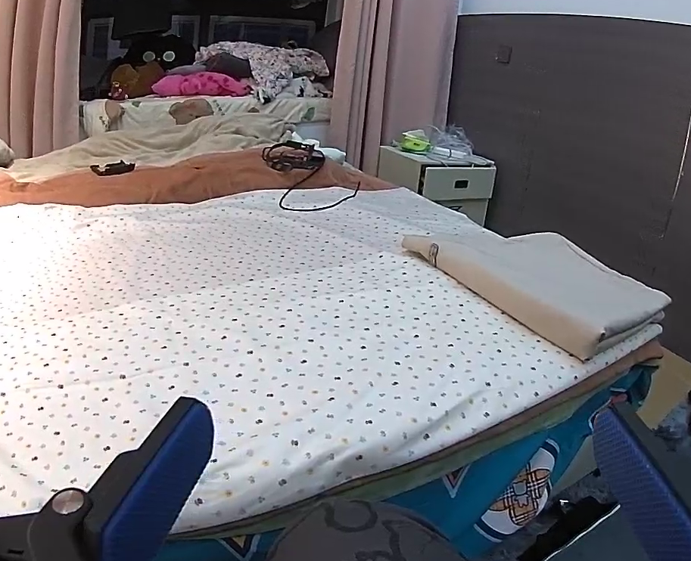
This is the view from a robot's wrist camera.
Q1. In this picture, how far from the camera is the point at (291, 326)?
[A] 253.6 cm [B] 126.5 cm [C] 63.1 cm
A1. [C]

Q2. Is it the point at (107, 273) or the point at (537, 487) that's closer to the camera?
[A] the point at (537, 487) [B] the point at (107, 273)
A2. [A]

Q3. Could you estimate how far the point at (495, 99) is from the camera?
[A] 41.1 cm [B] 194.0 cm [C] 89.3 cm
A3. [B]

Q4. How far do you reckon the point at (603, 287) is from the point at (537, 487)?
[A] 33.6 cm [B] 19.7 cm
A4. [A]

